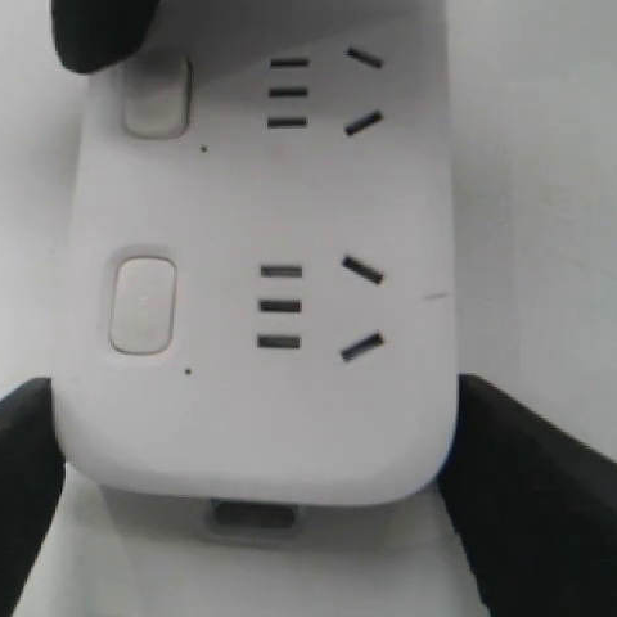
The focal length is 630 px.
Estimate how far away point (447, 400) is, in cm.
10.6
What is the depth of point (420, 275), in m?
0.11
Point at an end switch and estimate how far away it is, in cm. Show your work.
Location: (143, 304)
Edges: (138, 353), (148, 257)
Apparent size = √((148 − 138)² + (353 − 257)²) = 97 px
Real size ≈ 1.8 cm
Distance = focal length × real size ÷ apparent size = 630 × 1.8 ÷ 97 = 11.7 cm
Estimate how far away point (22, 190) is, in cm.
15.6
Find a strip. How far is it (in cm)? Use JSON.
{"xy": [264, 386], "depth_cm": 10.8}
